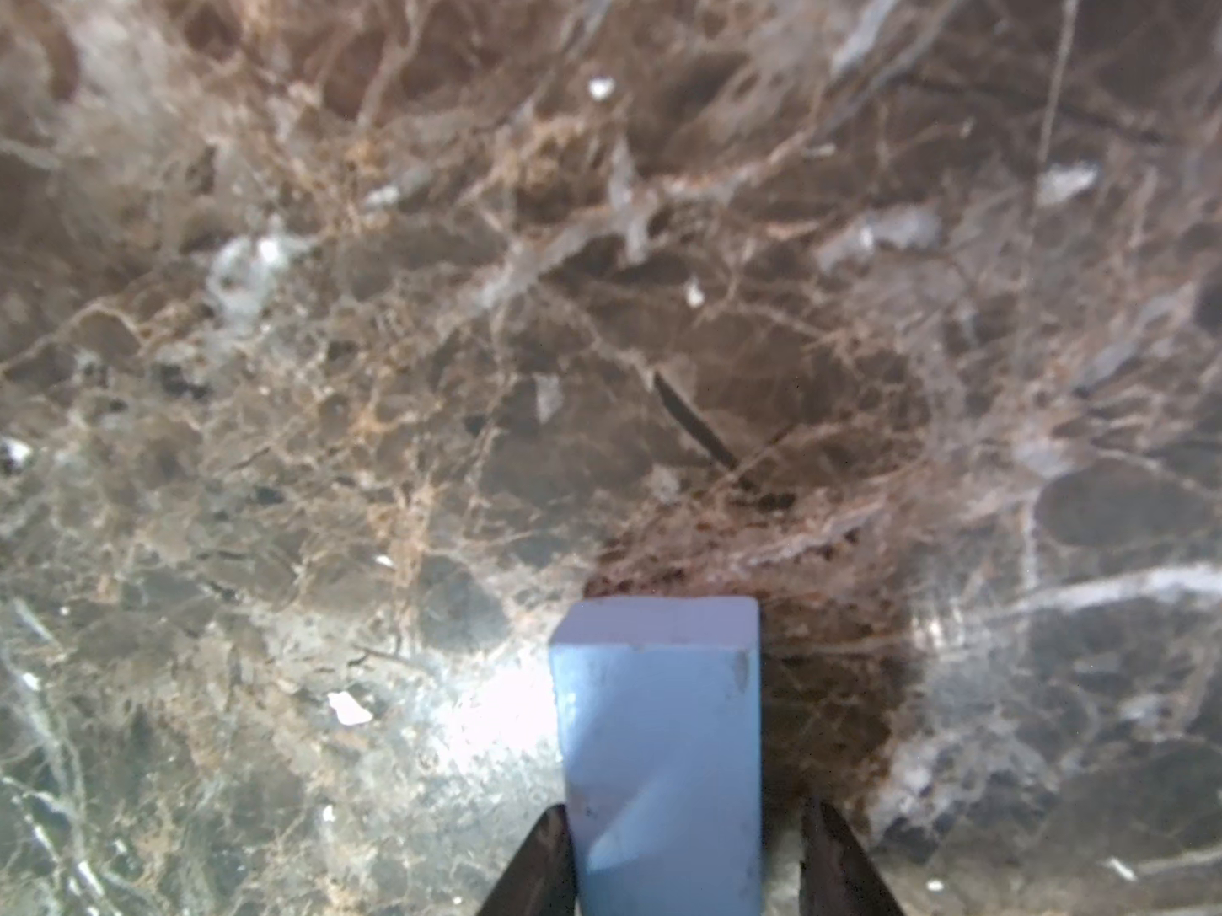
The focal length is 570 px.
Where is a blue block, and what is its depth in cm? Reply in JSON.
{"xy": [654, 662], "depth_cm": 7.5}
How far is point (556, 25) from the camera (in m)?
0.069
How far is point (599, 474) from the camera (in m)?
0.084
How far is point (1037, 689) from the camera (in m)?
0.084
